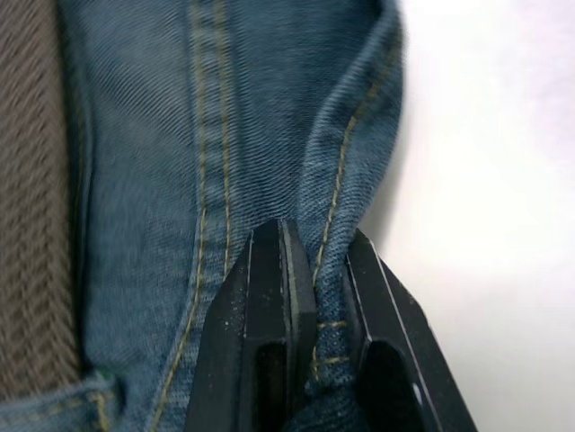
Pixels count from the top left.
From where the picture was taken, pixel <95, 201> is about 11 centimetres away.
From where the picture was taken, pixel <191, 58> is about 11 centimetres away.
From where the picture was taken, pixel <300, 220> is about 8 centimetres away.
From where the picture was taken, pixel <317, 183> is about 9 centimetres away.
